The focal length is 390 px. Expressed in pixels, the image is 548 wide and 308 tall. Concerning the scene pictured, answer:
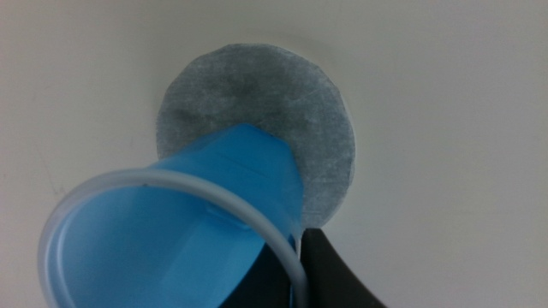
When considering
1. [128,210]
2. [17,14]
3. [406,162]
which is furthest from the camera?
[17,14]

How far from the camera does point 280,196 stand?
154mm

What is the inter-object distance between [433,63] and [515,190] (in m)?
0.057

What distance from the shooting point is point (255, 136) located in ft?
0.512

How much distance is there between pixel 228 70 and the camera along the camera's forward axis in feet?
0.503

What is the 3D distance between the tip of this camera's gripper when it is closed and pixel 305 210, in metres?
0.043

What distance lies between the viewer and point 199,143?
16.1 centimetres

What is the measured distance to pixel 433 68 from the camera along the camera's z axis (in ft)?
0.470

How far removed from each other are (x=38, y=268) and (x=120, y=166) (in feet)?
0.250

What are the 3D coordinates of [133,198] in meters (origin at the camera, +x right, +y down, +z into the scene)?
(-0.048, 0.015, 0.137)

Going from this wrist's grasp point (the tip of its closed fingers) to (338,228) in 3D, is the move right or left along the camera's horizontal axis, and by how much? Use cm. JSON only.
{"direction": "right", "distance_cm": 2.2}

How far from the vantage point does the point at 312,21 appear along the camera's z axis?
0.148 meters

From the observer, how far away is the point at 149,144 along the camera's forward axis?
17.3 cm

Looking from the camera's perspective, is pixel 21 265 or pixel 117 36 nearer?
pixel 117 36

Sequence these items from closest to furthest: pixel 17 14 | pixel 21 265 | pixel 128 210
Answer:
pixel 128 210 < pixel 17 14 < pixel 21 265

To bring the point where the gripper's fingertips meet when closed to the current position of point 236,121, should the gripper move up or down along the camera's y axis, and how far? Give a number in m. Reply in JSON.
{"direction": "up", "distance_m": 0.046}

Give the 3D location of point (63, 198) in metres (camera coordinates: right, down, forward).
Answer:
(-0.099, 0.020, 0.188)

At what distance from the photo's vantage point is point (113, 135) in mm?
176

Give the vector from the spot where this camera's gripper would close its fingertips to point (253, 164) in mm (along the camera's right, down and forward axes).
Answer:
(-13, -29, 34)

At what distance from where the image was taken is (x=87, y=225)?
166 mm

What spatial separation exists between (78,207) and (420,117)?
6.20 inches

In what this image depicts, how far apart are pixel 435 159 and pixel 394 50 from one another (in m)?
0.045

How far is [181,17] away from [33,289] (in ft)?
0.527

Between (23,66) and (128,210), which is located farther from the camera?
(23,66)

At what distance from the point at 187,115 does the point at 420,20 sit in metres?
0.096

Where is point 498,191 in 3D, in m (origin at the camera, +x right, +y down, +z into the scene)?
(0.088, 0.013, 0.148)

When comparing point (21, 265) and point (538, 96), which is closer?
point (538, 96)
